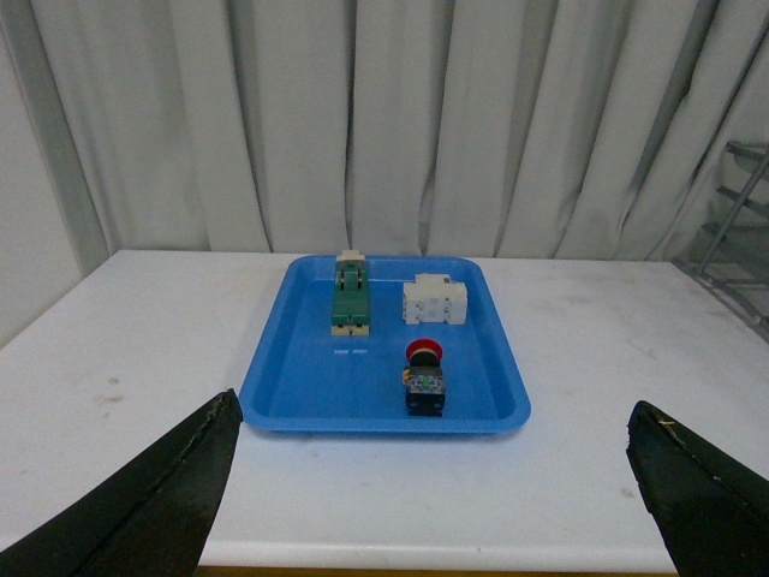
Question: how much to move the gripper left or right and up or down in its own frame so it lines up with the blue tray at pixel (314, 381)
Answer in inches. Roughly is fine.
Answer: The sideways and vertical offset from the gripper's axis to the blue tray at pixel (314, 381) is 3 in left and 10 in down.

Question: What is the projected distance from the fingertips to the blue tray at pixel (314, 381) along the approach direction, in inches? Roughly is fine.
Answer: That'd be 12 in.

